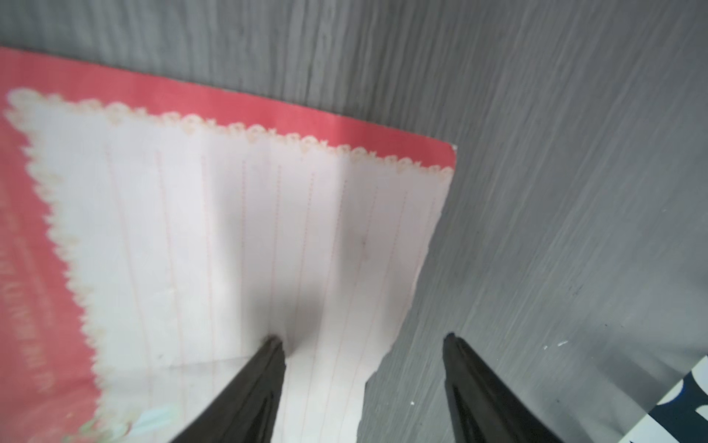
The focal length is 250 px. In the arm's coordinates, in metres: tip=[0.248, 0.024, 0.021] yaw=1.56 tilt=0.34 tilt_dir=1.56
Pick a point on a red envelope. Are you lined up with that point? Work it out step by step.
Red envelope: at (267, 110)
Going straight down, the gripper lands at: (355, 338)
Offset right in the picture ~ -0.020 m
Offset up in the picture ~ 0.082 m
Picture right, in the arm's axes = (cos(yaw), sin(yaw)) = (cos(1.56), sin(1.56)) = (0.011, 1.000)
Picture up, in the arm's axes = (-sin(yaw), cos(yaw)) = (-1.000, 0.011)
Move = offset right * picture right + offset up * picture up = -0.020 * (0.011, 1.000) + 0.082 * (-1.000, 0.011) = (-0.082, -0.019) m
Target = tip + move = (0.248, 0.024) + (-0.082, -0.019) = (0.166, 0.005) m
Distance to move = sqrt((-0.082)**2 + (-0.019)**2) = 0.084 m
Lined up (within 0.02 m)? 0.084 >= 0.02, so no
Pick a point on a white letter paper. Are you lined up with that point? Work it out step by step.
White letter paper: at (229, 229)
Going straight down, the gripper lands at: (355, 338)
Offset right in the picture ~ -0.035 m
Offset up in the picture ~ 0.055 m
Picture right, in the arm's axes = (cos(yaw), sin(yaw)) = (cos(1.56), sin(1.56)) = (0.011, 1.000)
Picture up, in the arm's axes = (-sin(yaw), cos(yaw)) = (-1.000, 0.011)
Move = offset right * picture right + offset up * picture up = -0.035 * (0.011, 1.000) + 0.055 * (-1.000, 0.011) = (-0.055, -0.034) m
Target = tip + move = (0.248, 0.024) + (-0.055, -0.034) = (0.193, -0.010) m
Distance to move = sqrt((-0.055)**2 + (-0.034)**2) = 0.065 m
Lined up (within 0.02 m)? 0.065 >= 0.02, so no
